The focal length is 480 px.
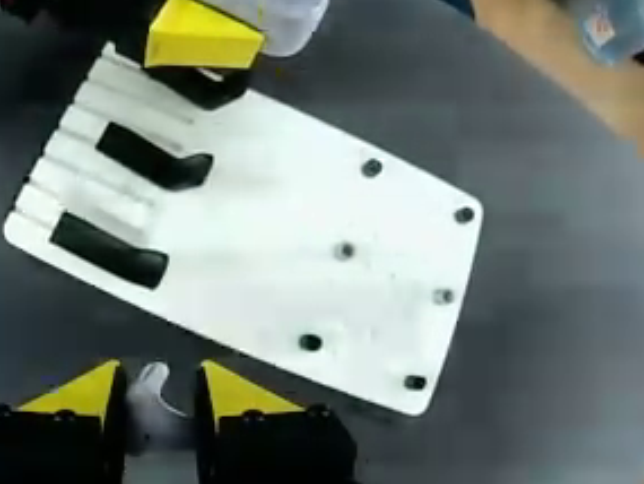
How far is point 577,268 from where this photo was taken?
393 mm

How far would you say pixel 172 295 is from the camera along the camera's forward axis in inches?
10.65

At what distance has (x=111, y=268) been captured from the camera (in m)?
0.24

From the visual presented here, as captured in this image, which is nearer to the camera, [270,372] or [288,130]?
[270,372]

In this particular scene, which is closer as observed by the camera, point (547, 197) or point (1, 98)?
point (1, 98)

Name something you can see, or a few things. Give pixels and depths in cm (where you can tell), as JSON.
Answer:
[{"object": "small white earbud", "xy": [150, 387]}, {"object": "board", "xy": [274, 236], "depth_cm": 29.7}]

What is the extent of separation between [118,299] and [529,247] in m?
0.32

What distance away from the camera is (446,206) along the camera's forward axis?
0.34m

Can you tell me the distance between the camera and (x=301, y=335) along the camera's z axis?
0.29 m

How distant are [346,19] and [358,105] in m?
0.08

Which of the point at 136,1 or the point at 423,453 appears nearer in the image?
the point at 136,1

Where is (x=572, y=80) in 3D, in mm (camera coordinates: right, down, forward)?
(997, -555, 1573)

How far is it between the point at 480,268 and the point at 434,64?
0.547 ft

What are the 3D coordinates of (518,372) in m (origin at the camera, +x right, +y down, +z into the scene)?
(0.163, 0.103, 0.352)

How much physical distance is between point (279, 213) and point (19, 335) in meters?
0.18

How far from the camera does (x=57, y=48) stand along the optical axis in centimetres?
27.4

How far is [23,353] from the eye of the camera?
238mm

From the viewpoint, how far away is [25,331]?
24.0 centimetres
